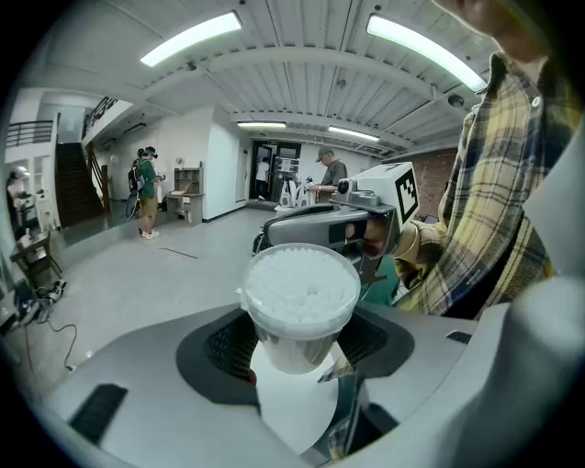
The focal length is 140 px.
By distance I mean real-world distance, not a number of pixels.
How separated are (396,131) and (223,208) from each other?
16.345ft

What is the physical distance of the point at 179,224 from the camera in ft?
8.771

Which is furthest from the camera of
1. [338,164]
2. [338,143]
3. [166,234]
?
[338,143]

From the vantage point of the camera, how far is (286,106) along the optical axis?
8.023ft

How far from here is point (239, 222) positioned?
11.294ft

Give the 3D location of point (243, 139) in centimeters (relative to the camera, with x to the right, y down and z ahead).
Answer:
(-158.9, -307.6, 386.7)

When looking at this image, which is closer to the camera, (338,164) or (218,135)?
(338,164)

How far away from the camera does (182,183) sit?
269.6 centimetres

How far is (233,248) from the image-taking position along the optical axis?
7.116 ft

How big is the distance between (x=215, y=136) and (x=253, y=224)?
7.671 ft

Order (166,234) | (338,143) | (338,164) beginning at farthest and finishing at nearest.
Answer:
(338,143)
(166,234)
(338,164)

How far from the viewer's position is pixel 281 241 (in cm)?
12.2

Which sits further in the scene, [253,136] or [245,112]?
[253,136]

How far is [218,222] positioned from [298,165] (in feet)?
11.124

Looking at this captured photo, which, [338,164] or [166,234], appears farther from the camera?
[166,234]

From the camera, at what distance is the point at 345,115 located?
243.4 cm

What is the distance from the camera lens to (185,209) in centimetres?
261.7

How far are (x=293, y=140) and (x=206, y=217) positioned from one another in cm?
363.7

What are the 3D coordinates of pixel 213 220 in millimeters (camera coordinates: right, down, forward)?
(-2032, -354, 3292)

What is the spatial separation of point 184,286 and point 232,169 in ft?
11.750

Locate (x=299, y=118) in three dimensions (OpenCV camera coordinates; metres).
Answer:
(0.169, -2.797, 2.770)

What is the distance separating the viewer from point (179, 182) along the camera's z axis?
2.687 m

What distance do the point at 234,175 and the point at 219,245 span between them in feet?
8.863
